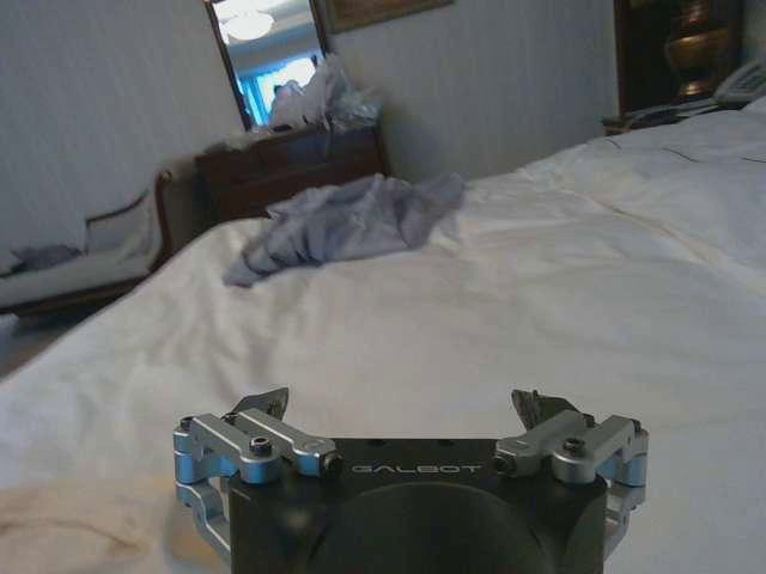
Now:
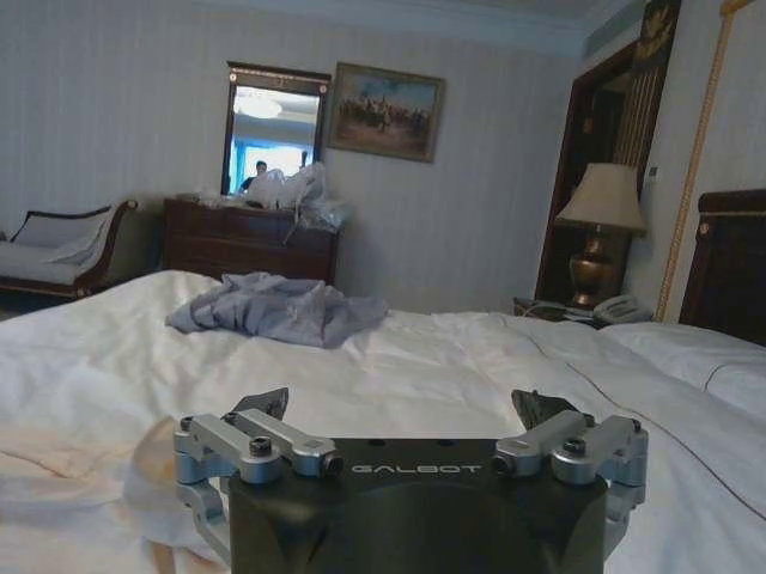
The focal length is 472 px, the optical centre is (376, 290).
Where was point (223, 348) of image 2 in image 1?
[293, 290]
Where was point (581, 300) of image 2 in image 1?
[690, 91]
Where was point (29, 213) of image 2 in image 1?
[87, 222]
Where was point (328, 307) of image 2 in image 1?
[397, 202]
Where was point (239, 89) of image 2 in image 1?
[217, 7]
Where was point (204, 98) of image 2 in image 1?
[187, 35]
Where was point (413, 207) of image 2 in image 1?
[449, 64]
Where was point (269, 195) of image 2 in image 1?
[294, 112]
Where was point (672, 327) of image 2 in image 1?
out of view
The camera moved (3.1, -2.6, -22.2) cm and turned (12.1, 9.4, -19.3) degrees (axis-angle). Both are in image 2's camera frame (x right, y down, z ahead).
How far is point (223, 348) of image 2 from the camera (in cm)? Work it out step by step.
Match in image 1: (293, 290)
Lens distortion: small
Corrected for the turn = (293, 290) rotated by (-12.1, -9.4, 19.3) degrees = (197, 349)
Parallax in x = 197 − 223 = -26 px
Pixels from centre = 197 − 376 = -179 px
Depth = (focal length × move right − pixels from centre × move ahead) / parallax = (472 × 3.1 − (-179) × (-22.2)) / (-26) = (1463.2 − 3973.8) / (-26) = -2510.6 / (-26) = 96.6 cm
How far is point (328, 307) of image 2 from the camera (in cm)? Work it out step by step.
Match in image 1: (397, 202)
Lens distortion: small
Corrected for the turn = (397, 202) rotated by (-12.1, -9.4, 19.3) degrees = (332, 300)
Parallax in y = 300 − 307 = -7 px, too small to triangulate
Estimated depth ≈ 131.0 cm
